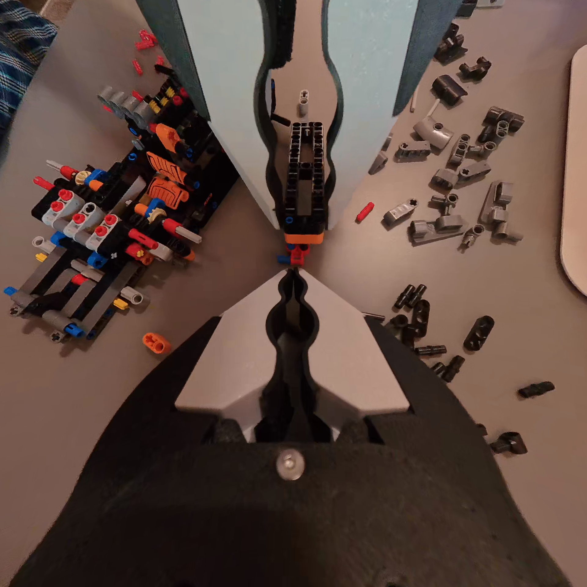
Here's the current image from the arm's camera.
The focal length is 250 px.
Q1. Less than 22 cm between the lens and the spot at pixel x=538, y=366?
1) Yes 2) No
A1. 1)

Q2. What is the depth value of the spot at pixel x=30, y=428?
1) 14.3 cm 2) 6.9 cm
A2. 1)

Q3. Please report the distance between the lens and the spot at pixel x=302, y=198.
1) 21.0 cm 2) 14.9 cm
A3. 2)

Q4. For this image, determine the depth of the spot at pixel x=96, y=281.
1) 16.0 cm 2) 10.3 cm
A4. 1)

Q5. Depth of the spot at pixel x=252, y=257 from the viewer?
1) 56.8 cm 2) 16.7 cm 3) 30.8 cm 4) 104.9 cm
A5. 2)

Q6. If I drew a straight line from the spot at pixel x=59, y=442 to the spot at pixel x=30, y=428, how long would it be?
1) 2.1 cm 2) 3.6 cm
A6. 1)

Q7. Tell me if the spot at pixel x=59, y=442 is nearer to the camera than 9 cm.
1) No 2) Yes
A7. 1)

